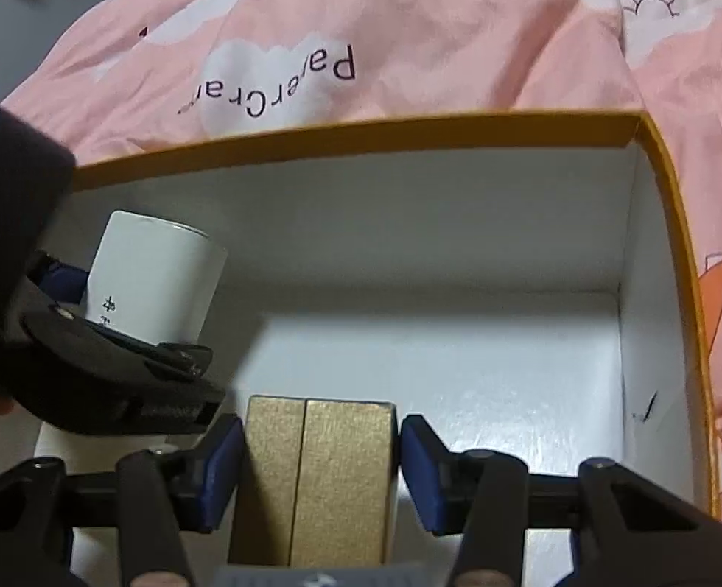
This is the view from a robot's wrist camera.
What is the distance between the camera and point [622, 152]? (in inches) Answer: about 7.3 in
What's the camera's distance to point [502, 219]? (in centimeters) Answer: about 23.1 cm
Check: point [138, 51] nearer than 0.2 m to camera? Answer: no
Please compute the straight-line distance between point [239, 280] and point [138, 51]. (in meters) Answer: about 0.324 m
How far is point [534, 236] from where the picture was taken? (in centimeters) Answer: about 23.6 cm
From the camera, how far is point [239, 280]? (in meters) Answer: about 0.312 m
